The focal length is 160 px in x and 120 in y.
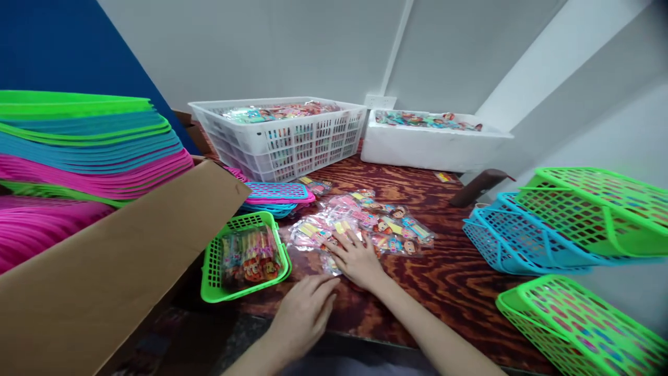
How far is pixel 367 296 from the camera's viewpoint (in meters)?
0.35

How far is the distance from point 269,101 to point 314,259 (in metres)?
0.95

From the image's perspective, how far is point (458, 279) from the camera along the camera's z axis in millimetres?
388

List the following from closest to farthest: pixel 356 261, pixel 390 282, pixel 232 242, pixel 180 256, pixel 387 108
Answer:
pixel 180 256, pixel 390 282, pixel 356 261, pixel 232 242, pixel 387 108

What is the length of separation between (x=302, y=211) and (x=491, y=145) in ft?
2.68

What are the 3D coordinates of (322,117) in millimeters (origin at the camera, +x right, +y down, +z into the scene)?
(-22, -328, 576)

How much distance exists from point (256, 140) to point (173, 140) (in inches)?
7.92

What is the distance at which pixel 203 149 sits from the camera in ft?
2.64

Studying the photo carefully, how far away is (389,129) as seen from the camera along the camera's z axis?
672 mm

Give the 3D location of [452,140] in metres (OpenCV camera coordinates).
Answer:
(0.505, -0.256, 0.663)

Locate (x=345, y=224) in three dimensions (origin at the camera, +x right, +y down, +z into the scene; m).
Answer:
(0.048, 0.141, 0.467)

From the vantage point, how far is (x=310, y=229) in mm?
460

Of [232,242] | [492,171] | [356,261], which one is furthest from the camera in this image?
[492,171]

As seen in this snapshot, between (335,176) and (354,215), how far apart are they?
1.010 feet

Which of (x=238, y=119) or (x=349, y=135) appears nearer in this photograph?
(x=238, y=119)

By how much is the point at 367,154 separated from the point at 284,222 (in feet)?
1.90

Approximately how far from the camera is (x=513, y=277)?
0.41 m

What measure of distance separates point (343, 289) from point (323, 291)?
123 mm

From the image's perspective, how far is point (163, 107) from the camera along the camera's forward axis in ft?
1.45

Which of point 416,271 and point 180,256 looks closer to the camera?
point 180,256

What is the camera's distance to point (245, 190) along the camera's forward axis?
37.2 centimetres

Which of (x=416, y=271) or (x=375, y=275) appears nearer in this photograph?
(x=375, y=275)

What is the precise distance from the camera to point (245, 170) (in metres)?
0.63
